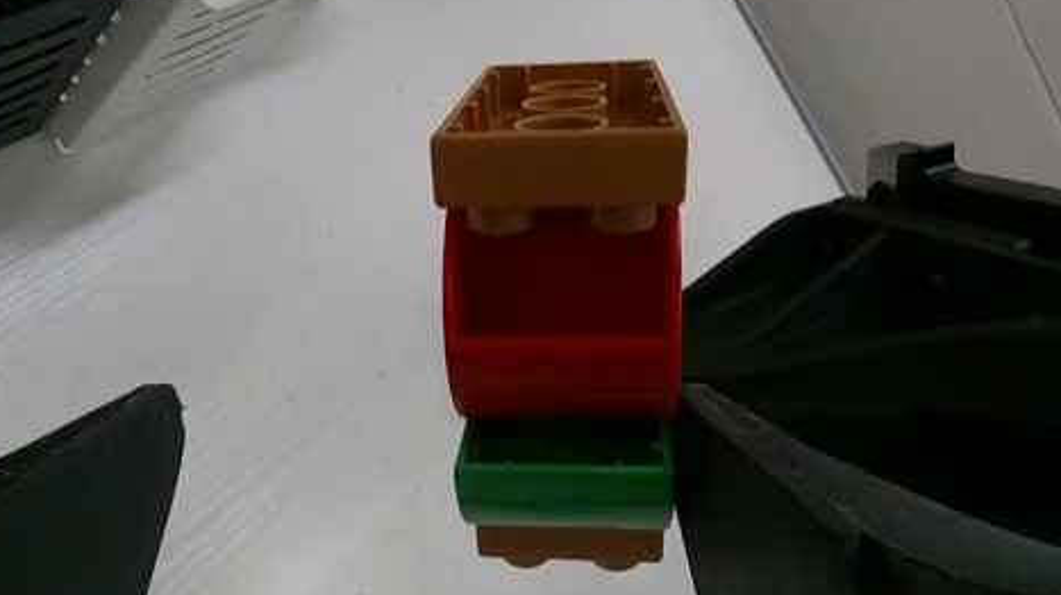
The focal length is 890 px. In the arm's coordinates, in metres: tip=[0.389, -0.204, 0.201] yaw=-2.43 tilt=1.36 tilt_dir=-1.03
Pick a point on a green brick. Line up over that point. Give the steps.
Green brick: at (532, 473)
Going straight down, the gripper lands at: (417, 402)
Gap right in the image ≈ -0.002 m
Gap up in the image ≈ -0.018 m
Image right, in the arm's axes = (cos(yaw), sin(yaw)) = (cos(-2.43), sin(-2.43)) = (-0.757, -0.653)
Image up, in the arm's axes = (-sin(yaw), cos(yaw)) = (0.653, -0.757)
Move = gap right × image right + gap up × image up = -0.002 × (-0.757, -0.653) + (-0.018) × (0.653, -0.757) = (-0.010, 0.015) m
Goal = tip + move = (0.389, -0.204) + (-0.010, 0.015) = (0.379, -0.189) m
Distance to move = √((-0.010)² + 0.015²) = 0.018 m
Already lined up (within 0.02 m)? 0.018 < 0.02, so yes
